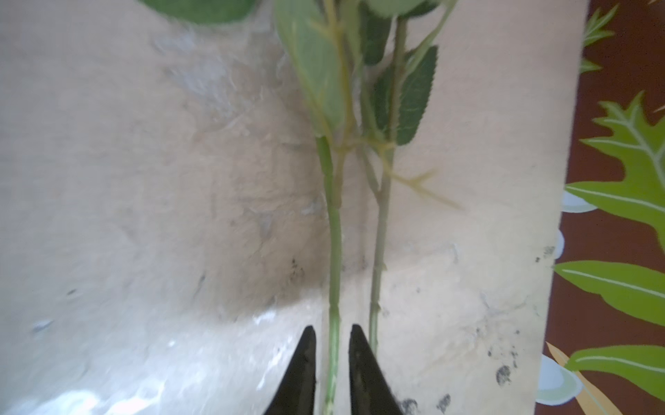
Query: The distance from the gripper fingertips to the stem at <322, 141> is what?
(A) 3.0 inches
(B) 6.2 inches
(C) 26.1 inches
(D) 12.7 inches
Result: (A)
